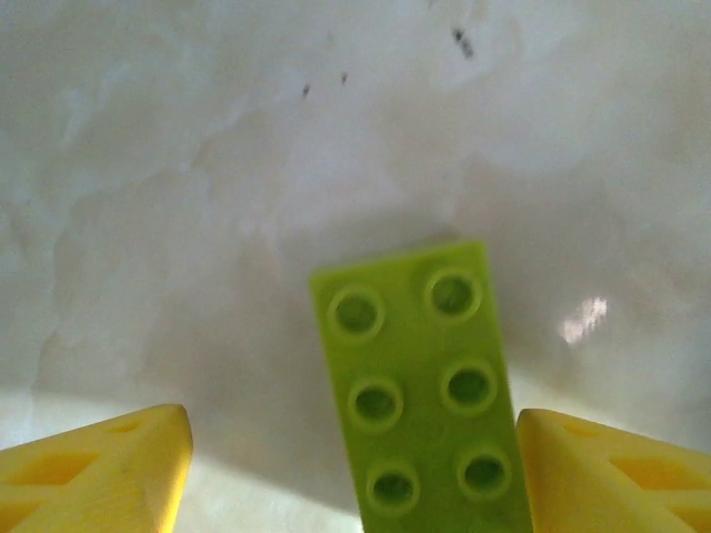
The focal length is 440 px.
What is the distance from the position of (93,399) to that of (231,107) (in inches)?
2.96

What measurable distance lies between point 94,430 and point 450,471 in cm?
6.4

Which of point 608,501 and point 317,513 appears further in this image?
point 317,513

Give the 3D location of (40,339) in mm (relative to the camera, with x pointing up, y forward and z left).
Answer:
(-16, 102, 73)

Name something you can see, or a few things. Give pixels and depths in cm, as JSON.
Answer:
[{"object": "lime brick", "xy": [417, 390], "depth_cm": 7.5}]

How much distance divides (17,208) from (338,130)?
75mm

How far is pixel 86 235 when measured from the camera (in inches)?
3.86

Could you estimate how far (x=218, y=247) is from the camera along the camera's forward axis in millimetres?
97

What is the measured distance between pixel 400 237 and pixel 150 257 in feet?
0.184

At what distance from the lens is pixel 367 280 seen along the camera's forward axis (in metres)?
0.074

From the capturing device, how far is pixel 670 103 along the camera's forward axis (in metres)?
0.088

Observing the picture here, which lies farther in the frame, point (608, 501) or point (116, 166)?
point (116, 166)

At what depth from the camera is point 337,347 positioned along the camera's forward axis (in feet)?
0.246

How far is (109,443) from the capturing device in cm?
7.3

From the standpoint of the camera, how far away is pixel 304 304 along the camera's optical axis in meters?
0.097

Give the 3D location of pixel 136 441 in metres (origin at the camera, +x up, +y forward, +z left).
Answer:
(-0.029, 0.074, 0.036)

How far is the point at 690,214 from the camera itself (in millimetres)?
90
